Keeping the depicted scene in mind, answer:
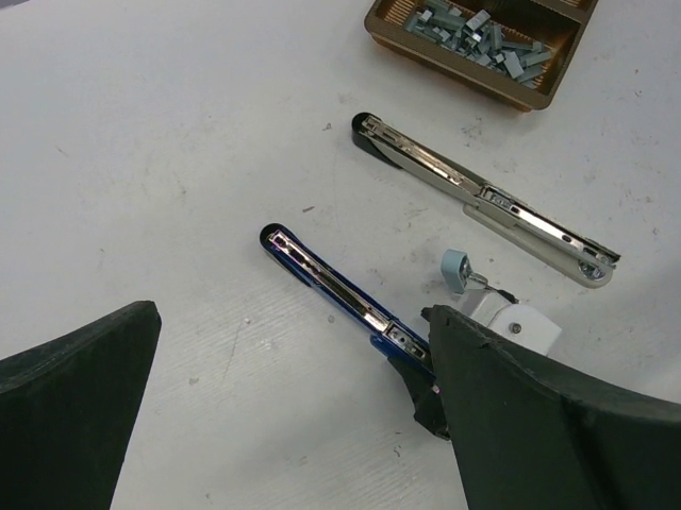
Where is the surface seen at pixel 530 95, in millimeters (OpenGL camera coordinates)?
(180, 152, -451)

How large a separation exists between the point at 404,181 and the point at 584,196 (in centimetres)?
18.4

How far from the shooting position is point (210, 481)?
0.388 m

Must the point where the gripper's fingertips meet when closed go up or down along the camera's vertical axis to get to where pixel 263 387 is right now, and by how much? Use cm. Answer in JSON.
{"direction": "down", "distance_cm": 10.1}

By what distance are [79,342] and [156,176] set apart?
0.387 m

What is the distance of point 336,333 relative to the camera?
429 mm

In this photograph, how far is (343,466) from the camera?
15.78 inches

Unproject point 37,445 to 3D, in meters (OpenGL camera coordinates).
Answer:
(-0.056, -0.035, -0.080)

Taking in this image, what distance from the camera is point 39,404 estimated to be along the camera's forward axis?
8.0 centimetres

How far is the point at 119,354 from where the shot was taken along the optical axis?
4.52 inches

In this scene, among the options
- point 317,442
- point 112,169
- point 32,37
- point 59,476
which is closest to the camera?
point 59,476

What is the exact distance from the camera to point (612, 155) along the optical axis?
19.63 inches

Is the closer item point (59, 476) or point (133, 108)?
point (59, 476)

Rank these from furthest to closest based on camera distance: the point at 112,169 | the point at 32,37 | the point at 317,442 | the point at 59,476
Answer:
the point at 32,37 > the point at 112,169 > the point at 317,442 > the point at 59,476

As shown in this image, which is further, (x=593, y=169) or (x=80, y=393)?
(x=593, y=169)

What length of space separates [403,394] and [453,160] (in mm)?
239

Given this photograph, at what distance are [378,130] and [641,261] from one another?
11.42 inches

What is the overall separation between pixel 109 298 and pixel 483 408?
40.2cm

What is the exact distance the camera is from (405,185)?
471mm

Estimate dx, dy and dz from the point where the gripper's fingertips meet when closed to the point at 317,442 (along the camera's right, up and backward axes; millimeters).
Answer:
(-5, -147, -255)

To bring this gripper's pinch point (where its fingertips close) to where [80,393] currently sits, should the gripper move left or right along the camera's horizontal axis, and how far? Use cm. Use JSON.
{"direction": "left", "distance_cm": 4.0}

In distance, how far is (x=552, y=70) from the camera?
48.7 centimetres

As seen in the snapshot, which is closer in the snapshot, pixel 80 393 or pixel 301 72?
pixel 80 393

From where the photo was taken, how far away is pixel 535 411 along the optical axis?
0.269 ft

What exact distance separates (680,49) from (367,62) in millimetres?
351

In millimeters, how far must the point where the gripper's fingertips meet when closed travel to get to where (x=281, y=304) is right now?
287

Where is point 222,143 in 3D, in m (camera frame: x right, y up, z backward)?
(-0.121, 0.114, -0.467)
